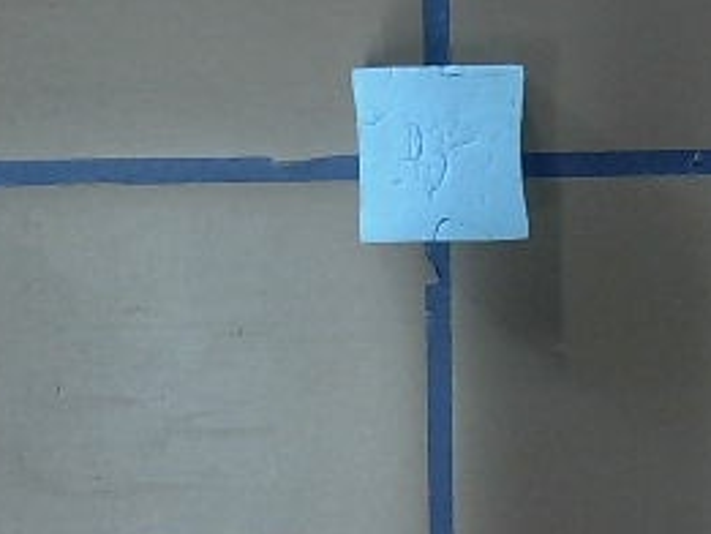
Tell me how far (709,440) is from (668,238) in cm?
8.8

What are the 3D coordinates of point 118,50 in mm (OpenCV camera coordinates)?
(-89, -82, 491)

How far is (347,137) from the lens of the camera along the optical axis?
1.622 feet

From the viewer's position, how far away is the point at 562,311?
506 millimetres

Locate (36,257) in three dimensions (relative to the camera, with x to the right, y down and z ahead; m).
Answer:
(-0.124, -0.004, 0.513)

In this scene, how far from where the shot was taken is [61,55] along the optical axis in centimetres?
49.3

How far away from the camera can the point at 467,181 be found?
441 millimetres

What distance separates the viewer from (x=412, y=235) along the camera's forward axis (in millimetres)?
444

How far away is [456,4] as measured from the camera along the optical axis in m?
0.479

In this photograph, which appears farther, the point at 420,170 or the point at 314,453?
the point at 314,453

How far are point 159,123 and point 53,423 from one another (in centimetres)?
13.1

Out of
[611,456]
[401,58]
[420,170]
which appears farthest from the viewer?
[611,456]

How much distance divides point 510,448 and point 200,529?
0.133 meters

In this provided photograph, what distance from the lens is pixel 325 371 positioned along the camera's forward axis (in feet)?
1.698

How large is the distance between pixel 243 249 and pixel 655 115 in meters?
0.169

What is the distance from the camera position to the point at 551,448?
520mm

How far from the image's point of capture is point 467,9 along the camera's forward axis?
0.479 metres

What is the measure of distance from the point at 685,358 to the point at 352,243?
0.466 ft

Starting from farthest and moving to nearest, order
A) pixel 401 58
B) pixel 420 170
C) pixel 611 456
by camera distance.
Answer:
pixel 611 456 > pixel 401 58 > pixel 420 170

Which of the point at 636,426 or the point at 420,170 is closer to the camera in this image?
the point at 420,170

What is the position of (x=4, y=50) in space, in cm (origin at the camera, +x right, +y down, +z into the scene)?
(-13.2, -8.2, 49.4)

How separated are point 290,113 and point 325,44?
3.0 cm

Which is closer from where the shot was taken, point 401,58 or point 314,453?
point 401,58
